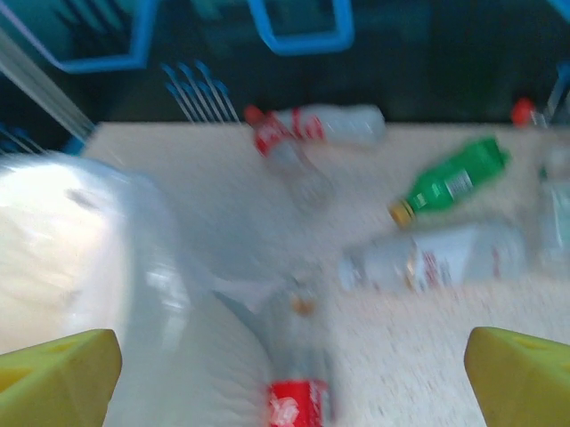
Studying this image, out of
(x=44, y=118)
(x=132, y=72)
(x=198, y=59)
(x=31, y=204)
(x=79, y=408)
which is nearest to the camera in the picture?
(x=79, y=408)

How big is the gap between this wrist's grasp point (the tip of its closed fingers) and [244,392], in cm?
25.0

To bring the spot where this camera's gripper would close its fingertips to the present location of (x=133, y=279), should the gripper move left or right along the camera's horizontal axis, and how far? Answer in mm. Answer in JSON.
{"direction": "left", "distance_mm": 78}

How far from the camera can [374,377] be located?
384mm

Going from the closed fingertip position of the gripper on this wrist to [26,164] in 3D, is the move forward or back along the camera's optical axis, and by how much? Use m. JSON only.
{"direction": "forward", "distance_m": 0.156}

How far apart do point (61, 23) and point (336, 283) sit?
2.085 ft

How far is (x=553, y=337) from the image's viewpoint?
1.173 feet

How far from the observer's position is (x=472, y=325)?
384mm

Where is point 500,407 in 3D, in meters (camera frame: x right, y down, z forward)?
(0.049, 0.044, 0.080)

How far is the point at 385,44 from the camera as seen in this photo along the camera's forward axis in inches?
18.22

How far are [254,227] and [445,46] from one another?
35.8 centimetres

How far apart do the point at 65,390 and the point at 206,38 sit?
1.856ft

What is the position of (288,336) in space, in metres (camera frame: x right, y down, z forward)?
(0.002, 0.149, 0.434)

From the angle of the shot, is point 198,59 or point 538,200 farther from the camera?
point 198,59

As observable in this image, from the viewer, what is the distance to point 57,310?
347 millimetres

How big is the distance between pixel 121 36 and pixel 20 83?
304 mm

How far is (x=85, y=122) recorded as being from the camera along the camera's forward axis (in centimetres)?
82.6

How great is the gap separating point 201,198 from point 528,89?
1.660ft

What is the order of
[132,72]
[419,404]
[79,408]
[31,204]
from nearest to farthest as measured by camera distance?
[79,408], [31,204], [419,404], [132,72]

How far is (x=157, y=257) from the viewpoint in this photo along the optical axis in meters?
0.19

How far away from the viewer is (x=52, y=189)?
0.26 metres

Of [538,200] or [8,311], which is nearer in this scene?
[8,311]

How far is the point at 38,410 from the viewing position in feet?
0.21

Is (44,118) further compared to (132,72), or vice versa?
(44,118)

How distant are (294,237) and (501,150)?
29.4cm

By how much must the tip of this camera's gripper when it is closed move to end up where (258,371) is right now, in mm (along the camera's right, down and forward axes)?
(-30, 126, 268)

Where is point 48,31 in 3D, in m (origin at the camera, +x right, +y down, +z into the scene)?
(-0.428, -0.334, 0.621)
